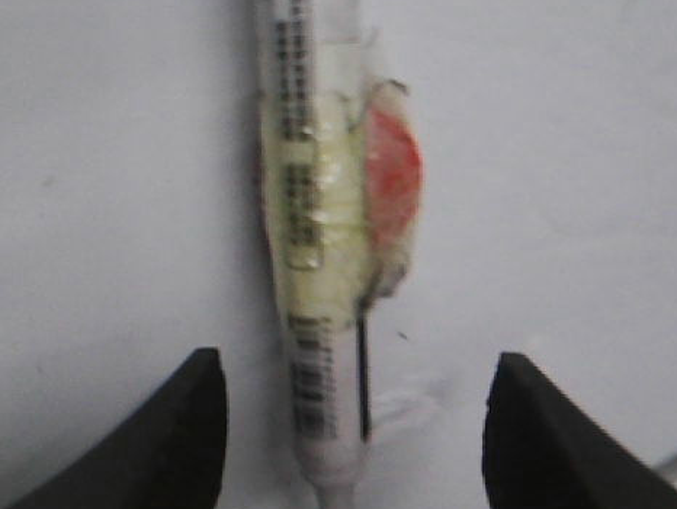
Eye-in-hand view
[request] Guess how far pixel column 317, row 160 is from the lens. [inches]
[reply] 4.2 inches
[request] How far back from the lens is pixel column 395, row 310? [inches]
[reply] 5.8 inches
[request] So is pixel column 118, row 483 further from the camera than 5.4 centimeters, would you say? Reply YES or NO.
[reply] YES
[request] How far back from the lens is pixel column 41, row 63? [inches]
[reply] 4.3 inches
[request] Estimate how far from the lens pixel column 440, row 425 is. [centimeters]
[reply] 16.5 centimeters
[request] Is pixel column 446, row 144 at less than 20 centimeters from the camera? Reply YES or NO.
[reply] YES
